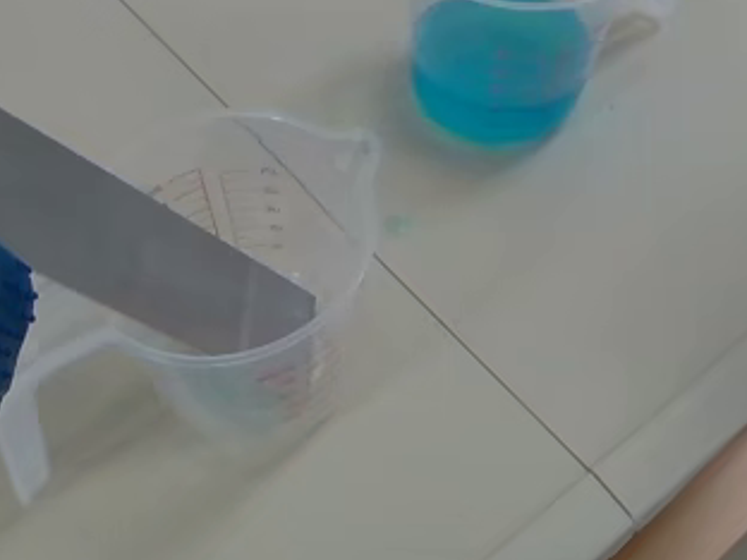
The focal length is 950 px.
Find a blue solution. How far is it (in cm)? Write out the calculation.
Pixel: (501, 75)
Edges: (412, 61), (583, 84)
Size in the image = √((583 − 412)² + (84 − 61)²) = 173 px
Real size ≈ 7.4 cm
Distance from the camera = focal length × real size ÷ size in the image = 950 × 7.4 ÷ 173 = 40.6 cm
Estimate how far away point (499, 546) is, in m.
0.32
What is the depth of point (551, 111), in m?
0.40
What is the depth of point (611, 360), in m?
0.35
